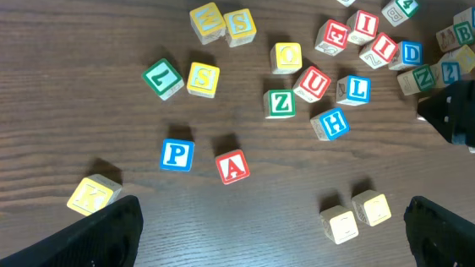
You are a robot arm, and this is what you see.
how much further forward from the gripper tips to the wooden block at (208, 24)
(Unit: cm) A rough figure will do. Looks like 24 cm.
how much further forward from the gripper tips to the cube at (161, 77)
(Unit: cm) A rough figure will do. Looks like 20 cm.
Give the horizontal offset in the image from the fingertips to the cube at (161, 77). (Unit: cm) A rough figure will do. About 11 cm to the left.
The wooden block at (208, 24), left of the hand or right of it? Left!
